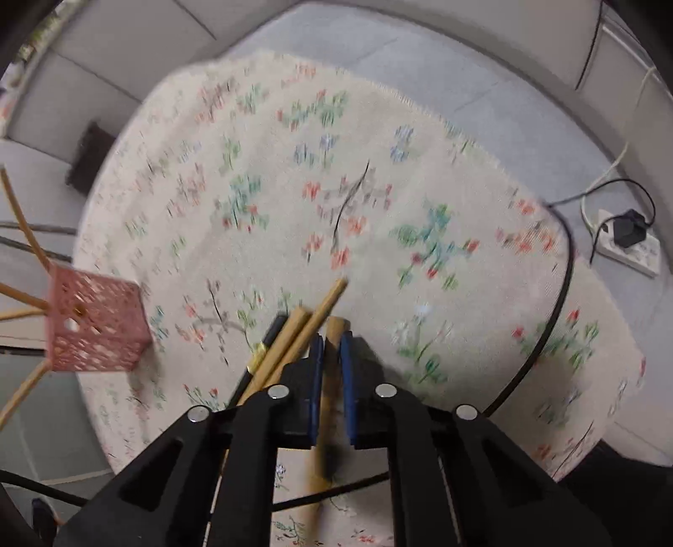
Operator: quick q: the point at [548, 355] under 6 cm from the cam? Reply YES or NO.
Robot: NO
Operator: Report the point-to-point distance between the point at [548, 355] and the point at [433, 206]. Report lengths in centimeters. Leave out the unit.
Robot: 9.5
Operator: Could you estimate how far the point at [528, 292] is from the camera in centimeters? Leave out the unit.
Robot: 9.7
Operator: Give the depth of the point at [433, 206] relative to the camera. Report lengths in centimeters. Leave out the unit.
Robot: 11.8
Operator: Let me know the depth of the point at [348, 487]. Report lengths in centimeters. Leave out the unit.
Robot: 11.3
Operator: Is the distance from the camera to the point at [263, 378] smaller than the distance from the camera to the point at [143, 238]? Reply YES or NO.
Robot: YES
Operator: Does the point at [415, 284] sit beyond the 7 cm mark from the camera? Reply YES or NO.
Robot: YES
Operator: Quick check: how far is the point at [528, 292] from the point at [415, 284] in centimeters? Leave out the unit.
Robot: 5.7
